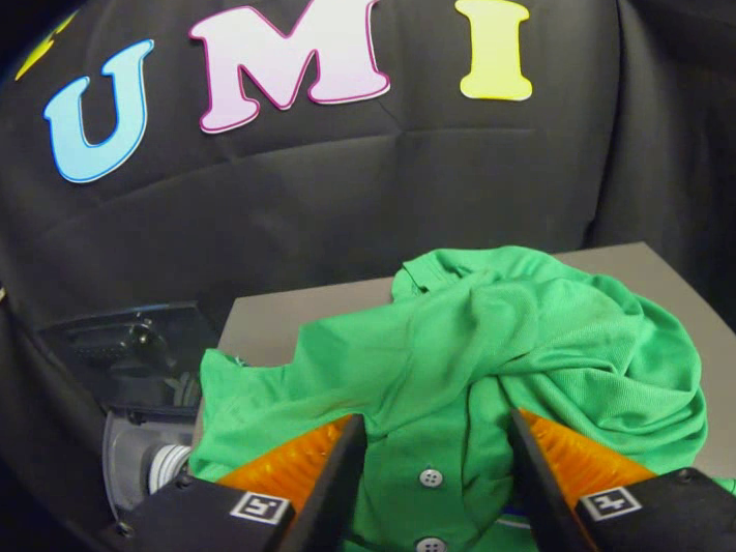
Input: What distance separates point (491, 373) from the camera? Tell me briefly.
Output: Approximately 13.4 centimeters.
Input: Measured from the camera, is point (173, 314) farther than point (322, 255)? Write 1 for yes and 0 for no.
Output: 0
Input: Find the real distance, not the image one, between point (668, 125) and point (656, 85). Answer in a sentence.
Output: I'd say 11.6 centimeters.
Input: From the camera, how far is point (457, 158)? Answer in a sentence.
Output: Point (457, 158) sits about 64.6 centimeters away.
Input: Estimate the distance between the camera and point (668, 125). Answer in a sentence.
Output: The depth is 44.4 centimeters.
